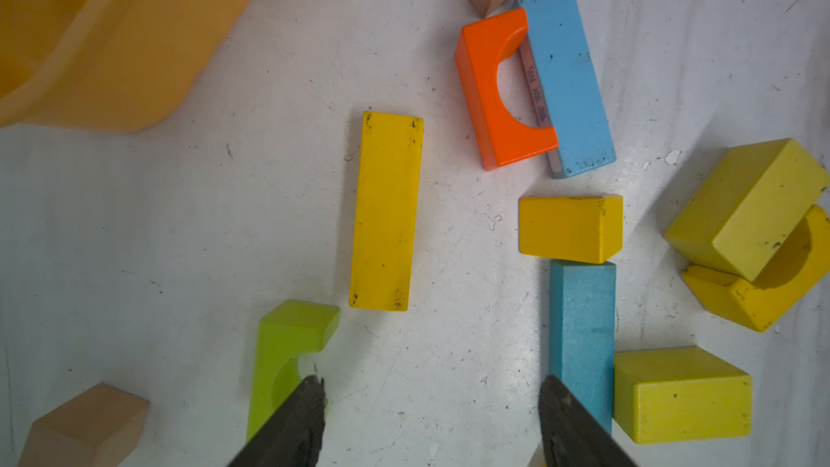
Estimate how much forward motion is left before the fingertips come level with the light-blue cube near (556, 59).
A) 15.5 centimeters
B) 10.1 centimeters
=> B
Estimate how much forward motion is left before the fingertips come level with the yellow bar near (392, 133).
A) 8.5 centimeters
B) 5.1 centimeters
=> A
For alignment with the yellow bar near (392, 133), is a rightward move of the end effector required?
A) No
B) Yes
=> A
